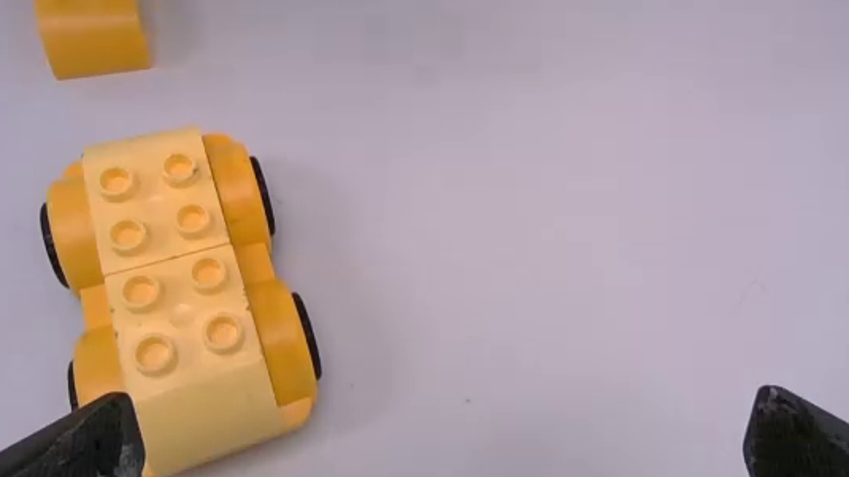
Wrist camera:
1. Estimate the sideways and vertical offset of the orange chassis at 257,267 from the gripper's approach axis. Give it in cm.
Left 5.4 centimetres; down 2.3 centimetres.
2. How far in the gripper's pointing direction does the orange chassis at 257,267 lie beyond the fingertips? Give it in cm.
~8.1 centimetres.
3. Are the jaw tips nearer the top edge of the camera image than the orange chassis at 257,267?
No.
